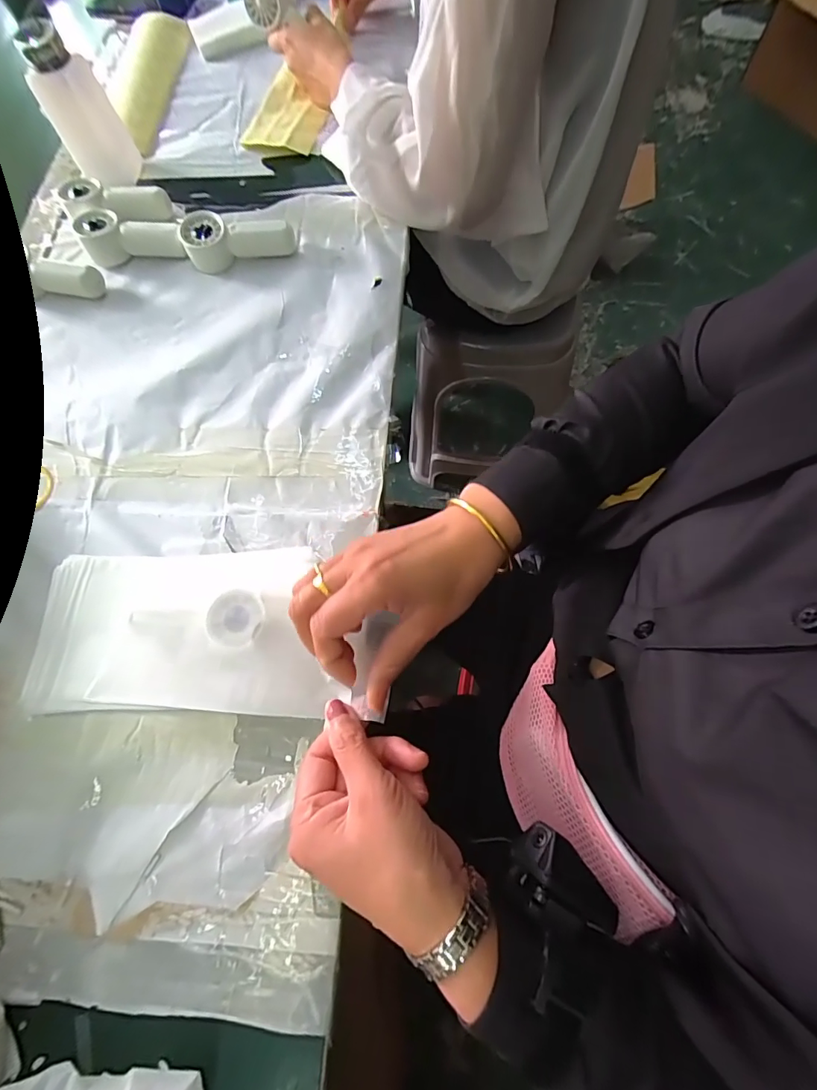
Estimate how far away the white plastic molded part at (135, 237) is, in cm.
47.8
